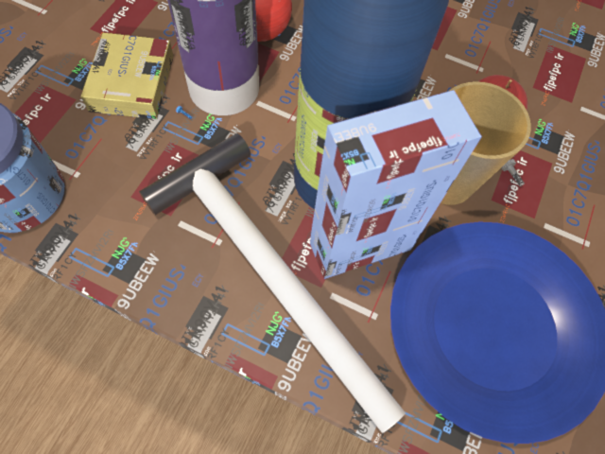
When the plate at column 500, row 332 and the point at column 438, row 147 are compared by camera distance, the farther is the plate at column 500, row 332.
The straight-line distance between the hammer at column 272, row 270 and the box at column 387, row 179 is 0.163 meters.
The depth of the box at column 387, row 179 is 0.331 meters.
Measured in 3D, the distance from the point at column 475, row 417 to the plate at column 500, row 332 is 0.081 meters.
